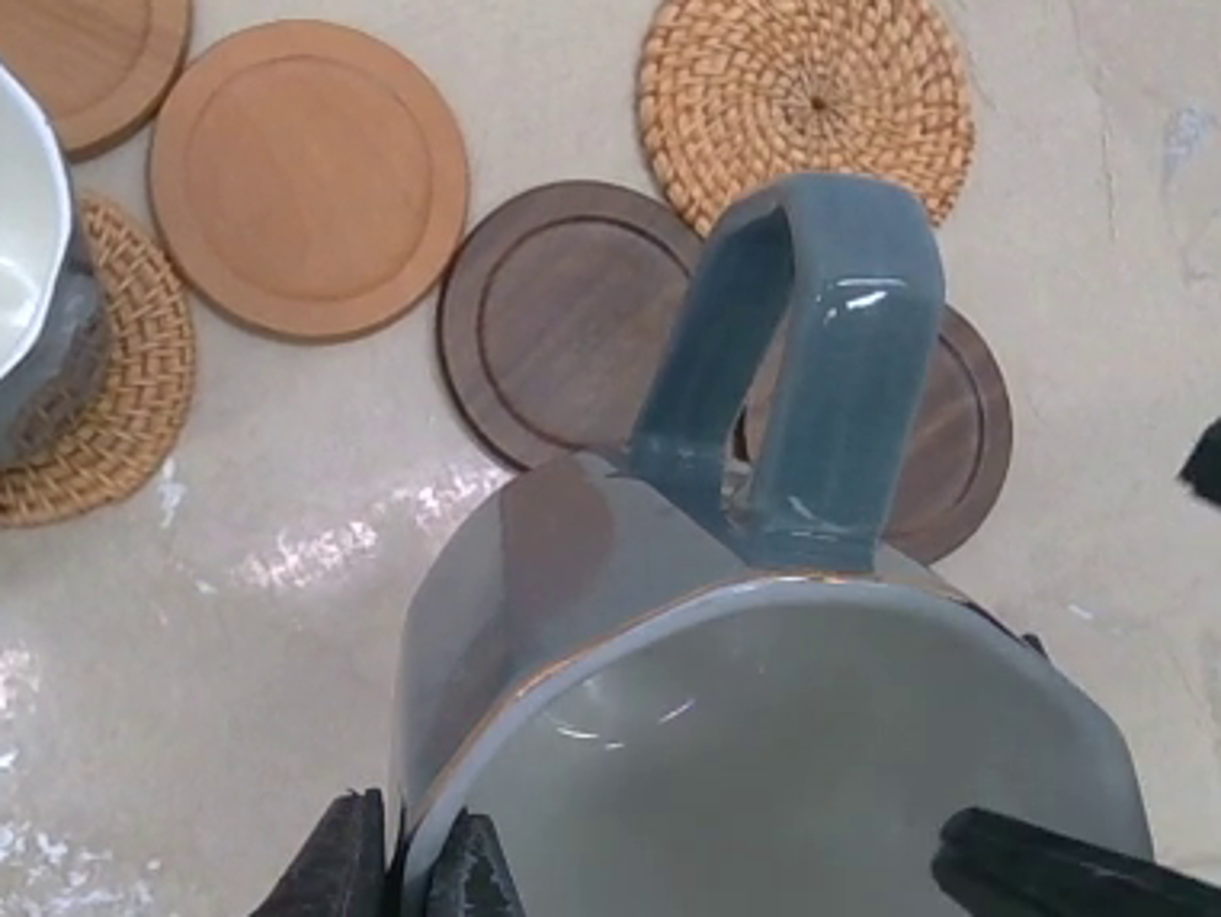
Does the tan coaster at (312, 177) measure less than 4 centimetres from side to side?
Answer:
No.
What's the distance from my viewpoint to the woven coaster at (796, 56)? Round it.
Answer:
In this image, the depth of the woven coaster at (796, 56) is roughly 38 centimetres.
If I'm looking through this camera, how far away is the tan coaster at (312, 177)? Round it.
Answer:
The tan coaster at (312, 177) sits 35 centimetres from the camera.
